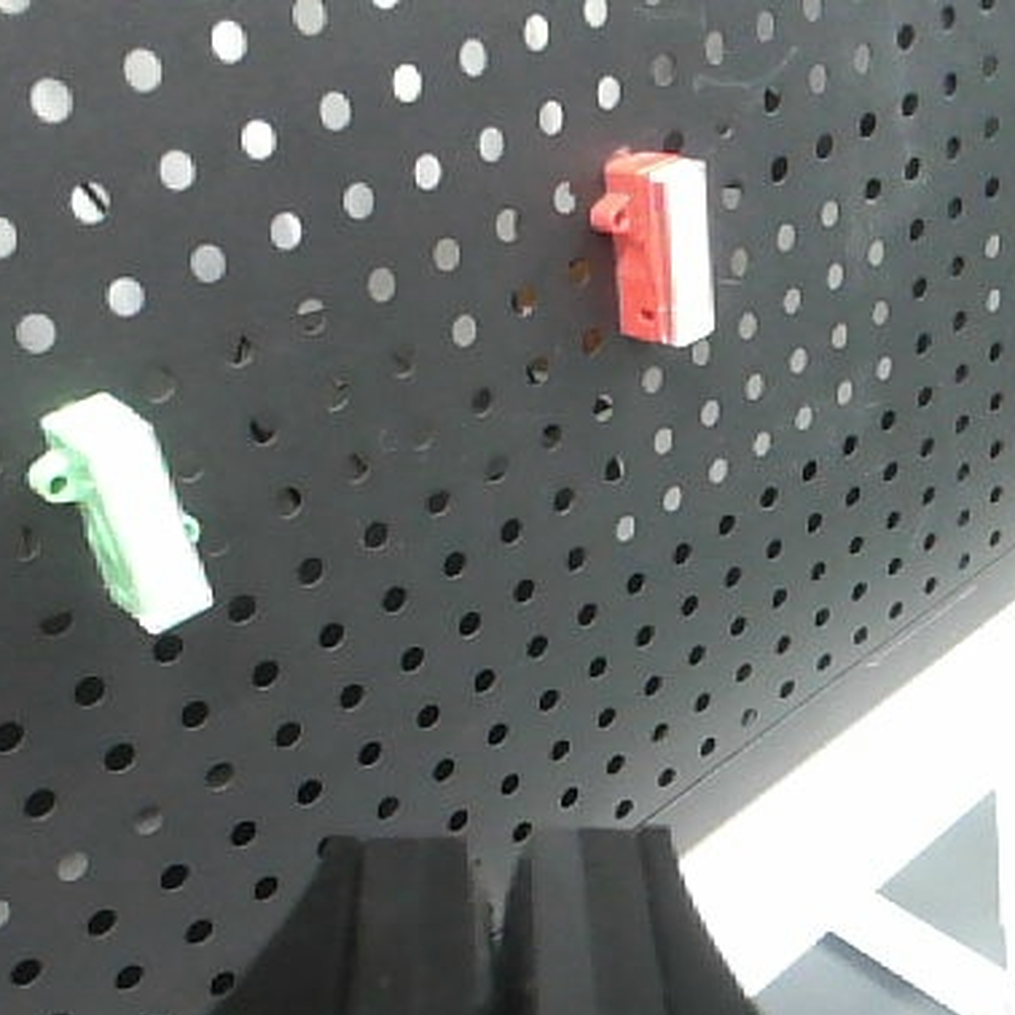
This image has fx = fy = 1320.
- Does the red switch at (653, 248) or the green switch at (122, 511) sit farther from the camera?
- the red switch
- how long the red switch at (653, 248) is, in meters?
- about 0.039 m
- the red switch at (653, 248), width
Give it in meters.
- about 0.020 m
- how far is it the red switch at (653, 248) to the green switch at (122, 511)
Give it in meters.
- about 0.124 m
